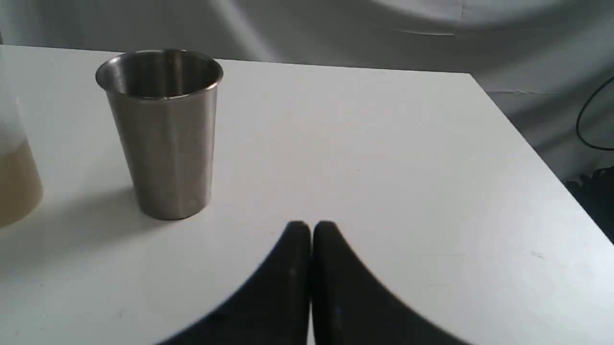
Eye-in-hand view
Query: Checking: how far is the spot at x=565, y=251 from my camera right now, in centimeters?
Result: 38.8 centimeters.
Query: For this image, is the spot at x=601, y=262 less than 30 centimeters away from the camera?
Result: No
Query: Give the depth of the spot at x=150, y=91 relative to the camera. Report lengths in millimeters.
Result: Estimated at 353 millimeters.
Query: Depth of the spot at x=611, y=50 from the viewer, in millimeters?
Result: 1380 millimeters or so.
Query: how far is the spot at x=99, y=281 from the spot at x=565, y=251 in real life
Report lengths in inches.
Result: Straight line: 15.3 inches.
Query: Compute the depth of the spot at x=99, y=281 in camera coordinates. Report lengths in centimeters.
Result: 30.5 centimeters, roughly.
